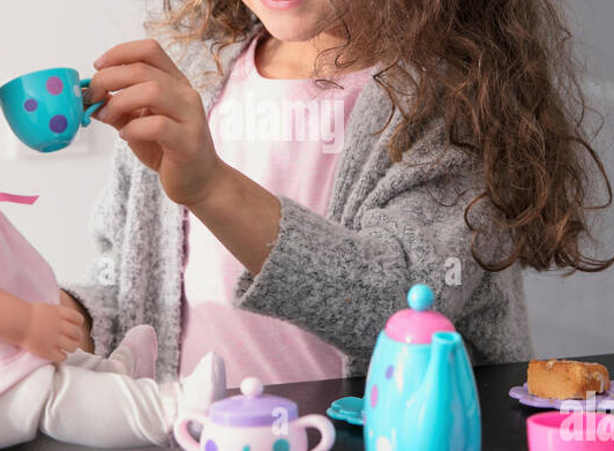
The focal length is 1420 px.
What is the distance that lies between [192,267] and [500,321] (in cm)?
36

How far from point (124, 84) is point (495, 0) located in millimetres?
496

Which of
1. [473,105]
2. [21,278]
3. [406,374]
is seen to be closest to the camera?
[406,374]

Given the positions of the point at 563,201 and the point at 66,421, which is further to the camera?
the point at 563,201

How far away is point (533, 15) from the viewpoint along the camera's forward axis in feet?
4.94

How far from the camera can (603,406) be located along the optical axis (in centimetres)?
120

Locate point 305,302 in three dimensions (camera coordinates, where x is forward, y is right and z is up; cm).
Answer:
(123, 0, -7)

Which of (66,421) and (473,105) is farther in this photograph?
(473,105)

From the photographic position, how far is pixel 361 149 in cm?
144

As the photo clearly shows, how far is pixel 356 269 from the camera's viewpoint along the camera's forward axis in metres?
1.25

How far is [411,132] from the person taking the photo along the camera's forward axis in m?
1.41

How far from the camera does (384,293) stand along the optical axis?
4.15ft

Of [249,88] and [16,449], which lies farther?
[249,88]

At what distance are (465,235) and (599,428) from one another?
40 centimetres

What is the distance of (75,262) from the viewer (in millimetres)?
2251

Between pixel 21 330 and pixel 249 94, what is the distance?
61 cm

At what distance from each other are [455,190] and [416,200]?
5 cm

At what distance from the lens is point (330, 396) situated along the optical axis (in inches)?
49.1

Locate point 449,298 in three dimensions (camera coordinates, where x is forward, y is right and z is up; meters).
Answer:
(1.33, 0.13, -0.07)

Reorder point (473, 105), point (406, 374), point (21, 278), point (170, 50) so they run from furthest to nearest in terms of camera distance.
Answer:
point (170, 50)
point (473, 105)
point (21, 278)
point (406, 374)

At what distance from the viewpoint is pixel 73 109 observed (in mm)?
1108

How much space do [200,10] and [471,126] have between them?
0.42m

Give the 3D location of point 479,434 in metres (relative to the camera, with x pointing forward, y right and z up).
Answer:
(0.99, 0.12, -0.14)
